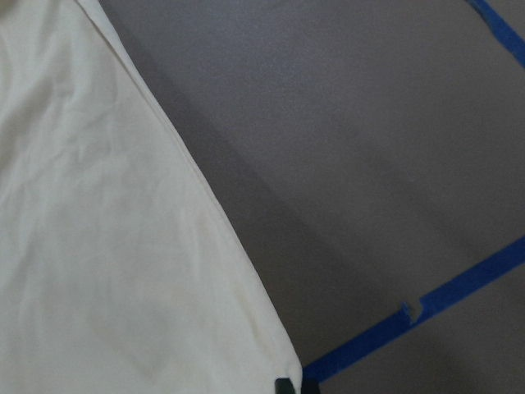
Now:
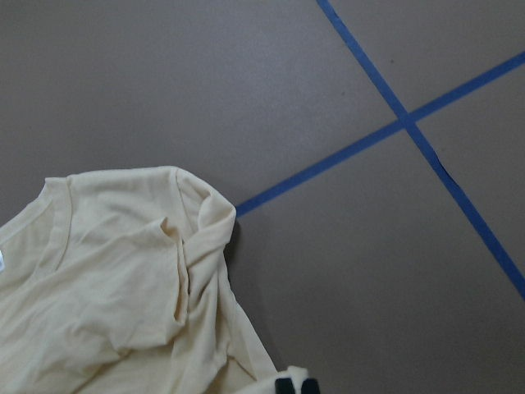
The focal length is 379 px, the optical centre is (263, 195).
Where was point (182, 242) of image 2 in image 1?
out of view
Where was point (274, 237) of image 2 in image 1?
out of view
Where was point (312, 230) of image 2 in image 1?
out of view
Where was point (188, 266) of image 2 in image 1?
out of view
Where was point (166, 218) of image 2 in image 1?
out of view
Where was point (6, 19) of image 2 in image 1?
out of view
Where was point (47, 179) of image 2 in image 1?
out of view
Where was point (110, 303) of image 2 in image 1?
out of view
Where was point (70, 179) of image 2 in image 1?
out of view
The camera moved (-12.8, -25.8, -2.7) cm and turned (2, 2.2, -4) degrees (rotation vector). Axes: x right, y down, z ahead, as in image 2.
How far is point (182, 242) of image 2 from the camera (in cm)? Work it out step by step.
Same point in image 1: out of view, so can't triangulate
Depth ~ 30.9 cm
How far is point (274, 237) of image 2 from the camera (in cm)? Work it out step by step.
Same point in image 1: out of view, so can't triangulate
Depth ~ 32.3 cm
